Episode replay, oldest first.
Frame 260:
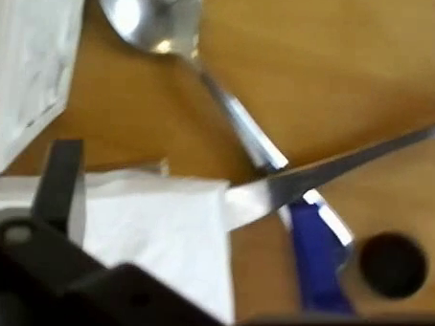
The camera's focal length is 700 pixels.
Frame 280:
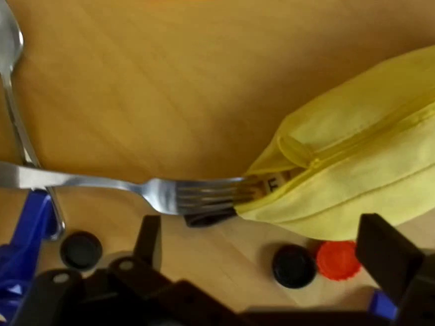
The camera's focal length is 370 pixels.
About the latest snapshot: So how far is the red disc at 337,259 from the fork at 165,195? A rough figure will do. The segment joining the red disc at 337,259 and the fork at 165,195 has a length of 13 cm.
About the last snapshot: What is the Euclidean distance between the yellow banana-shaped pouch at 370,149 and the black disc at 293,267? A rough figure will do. The estimated distance from the black disc at 293,267 to the yellow banana-shaped pouch at 370,149 is 10 cm.
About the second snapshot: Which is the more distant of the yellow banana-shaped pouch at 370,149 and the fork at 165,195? Comparing the fork at 165,195 and the yellow banana-shaped pouch at 370,149, the more distant object is the fork.
